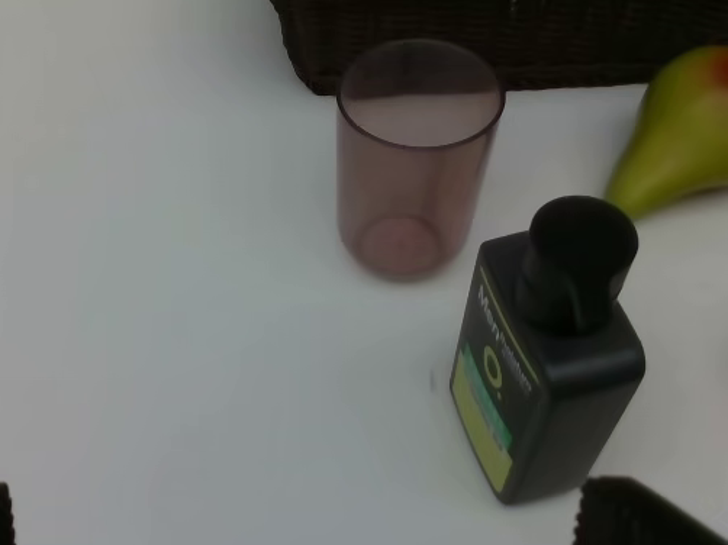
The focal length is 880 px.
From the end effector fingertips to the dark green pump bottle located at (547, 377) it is 16.6 cm.
